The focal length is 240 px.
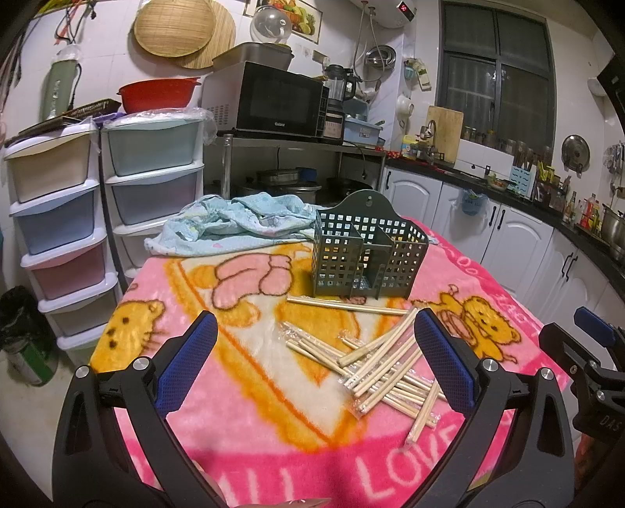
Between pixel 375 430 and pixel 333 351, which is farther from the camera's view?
pixel 333 351

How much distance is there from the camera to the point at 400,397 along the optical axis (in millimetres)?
217

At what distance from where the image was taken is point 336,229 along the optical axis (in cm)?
40.2

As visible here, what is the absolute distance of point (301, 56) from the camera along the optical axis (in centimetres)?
111.9

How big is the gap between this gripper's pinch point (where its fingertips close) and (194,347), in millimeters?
66

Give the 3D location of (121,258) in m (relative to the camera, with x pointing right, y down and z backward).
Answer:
(-0.639, 0.032, -0.622)

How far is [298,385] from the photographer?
8.99 inches

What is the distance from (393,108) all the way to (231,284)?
187.0 cm

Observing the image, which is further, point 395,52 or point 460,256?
point 395,52

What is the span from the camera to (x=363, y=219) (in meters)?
0.400

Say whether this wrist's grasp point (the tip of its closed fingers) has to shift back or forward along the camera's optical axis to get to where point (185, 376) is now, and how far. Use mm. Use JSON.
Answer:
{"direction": "back", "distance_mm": 57}

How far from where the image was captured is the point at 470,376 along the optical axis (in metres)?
0.060

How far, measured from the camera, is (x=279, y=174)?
1.079 metres

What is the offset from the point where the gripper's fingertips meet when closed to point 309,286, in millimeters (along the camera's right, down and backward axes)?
(-3, 27, -269)

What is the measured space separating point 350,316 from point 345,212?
16.6cm

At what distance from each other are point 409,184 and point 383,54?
3.599 feet

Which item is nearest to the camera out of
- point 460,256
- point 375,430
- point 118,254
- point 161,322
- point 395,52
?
point 375,430

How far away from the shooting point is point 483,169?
59.33 inches

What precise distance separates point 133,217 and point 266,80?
644 millimetres

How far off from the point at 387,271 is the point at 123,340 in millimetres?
401

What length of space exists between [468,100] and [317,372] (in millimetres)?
2406

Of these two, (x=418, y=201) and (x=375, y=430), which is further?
(x=418, y=201)

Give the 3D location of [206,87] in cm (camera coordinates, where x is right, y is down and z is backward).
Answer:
(-44.6, -68.4, -77.9)

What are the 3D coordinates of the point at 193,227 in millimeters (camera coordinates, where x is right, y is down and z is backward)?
(-274, -51, -512)

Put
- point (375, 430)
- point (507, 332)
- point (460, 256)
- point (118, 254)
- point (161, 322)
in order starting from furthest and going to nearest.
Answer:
1. point (118, 254)
2. point (460, 256)
3. point (507, 332)
4. point (161, 322)
5. point (375, 430)

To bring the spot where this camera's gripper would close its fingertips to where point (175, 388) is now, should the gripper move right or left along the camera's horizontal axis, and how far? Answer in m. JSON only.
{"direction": "left", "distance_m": 0.048}

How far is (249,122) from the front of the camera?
2.399ft
